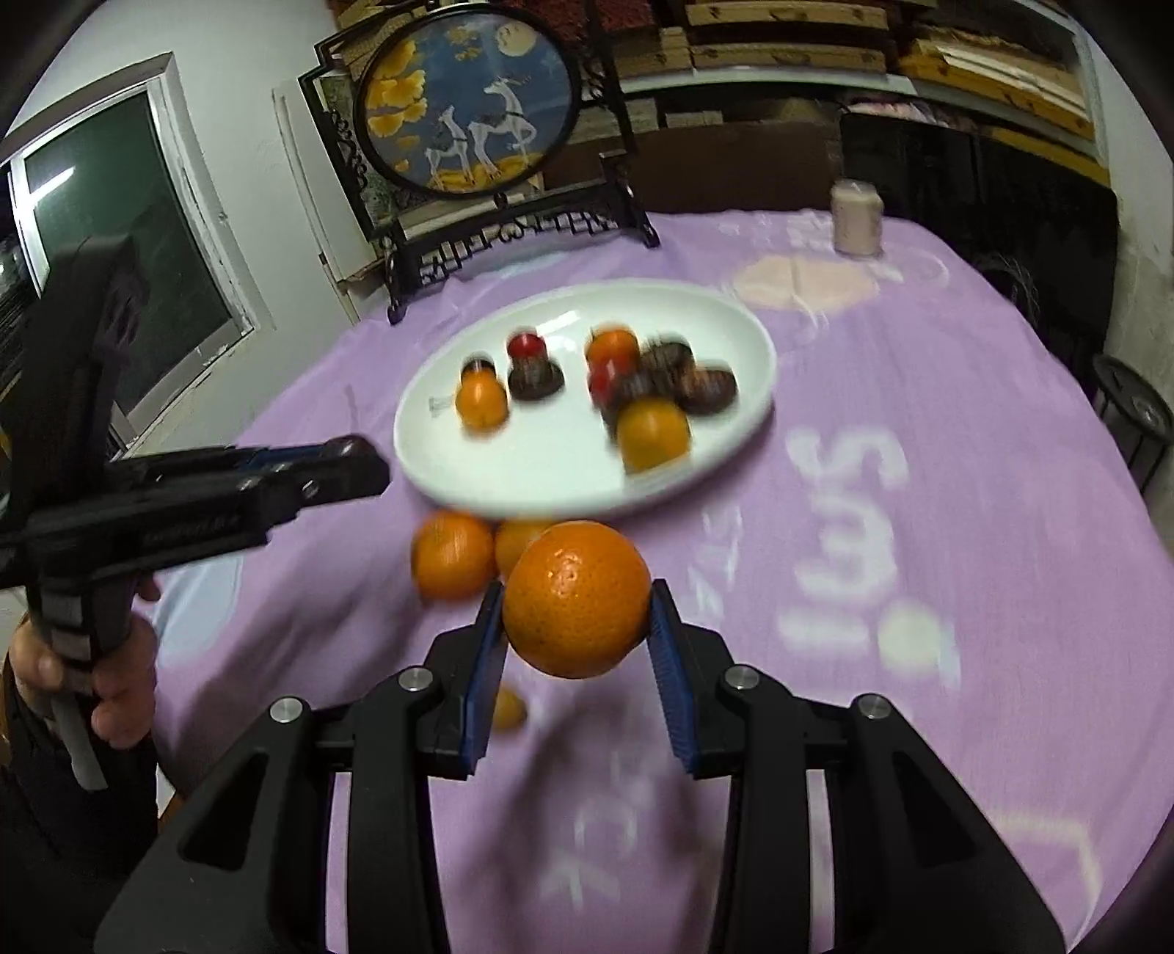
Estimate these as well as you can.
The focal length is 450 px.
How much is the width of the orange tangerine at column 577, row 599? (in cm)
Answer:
about 3.6 centimeters
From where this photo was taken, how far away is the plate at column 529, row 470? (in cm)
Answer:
about 26.5 centimeters
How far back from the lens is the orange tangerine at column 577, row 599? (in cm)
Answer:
about 10.1 centimeters
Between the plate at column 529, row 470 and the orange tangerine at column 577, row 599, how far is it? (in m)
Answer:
about 0.169 meters
